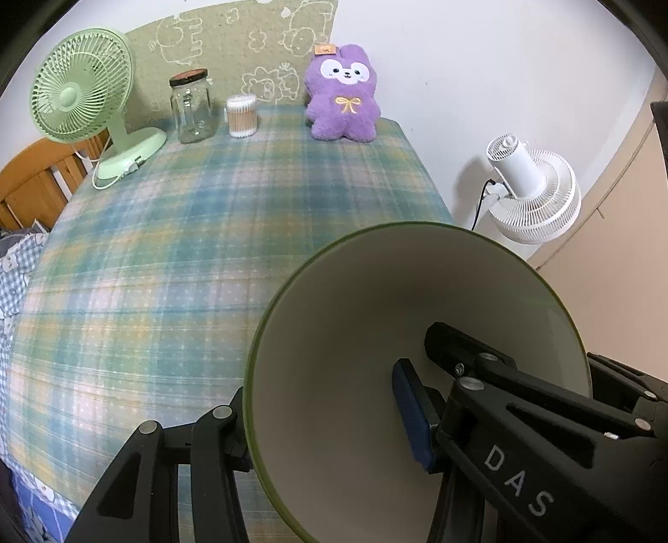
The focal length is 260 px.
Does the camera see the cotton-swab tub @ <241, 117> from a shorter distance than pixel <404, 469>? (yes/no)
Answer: No
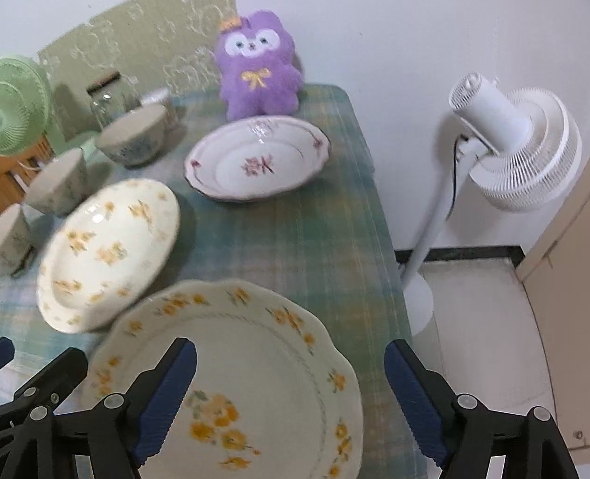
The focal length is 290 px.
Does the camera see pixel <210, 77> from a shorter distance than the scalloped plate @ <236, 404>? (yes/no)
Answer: No
